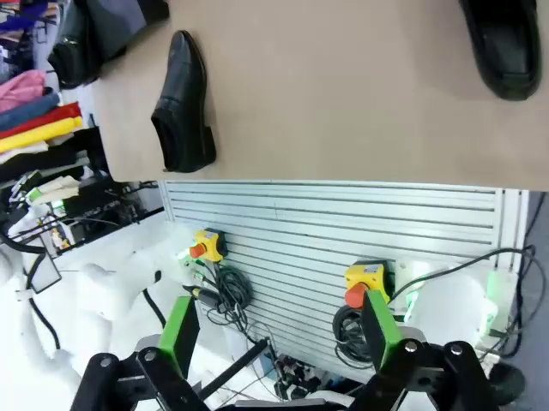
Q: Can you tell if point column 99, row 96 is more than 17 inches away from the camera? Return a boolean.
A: True
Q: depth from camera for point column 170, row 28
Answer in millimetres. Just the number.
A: 545
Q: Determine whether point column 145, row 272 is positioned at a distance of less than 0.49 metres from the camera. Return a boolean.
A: False
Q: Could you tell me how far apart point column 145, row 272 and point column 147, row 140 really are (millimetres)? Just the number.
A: 386
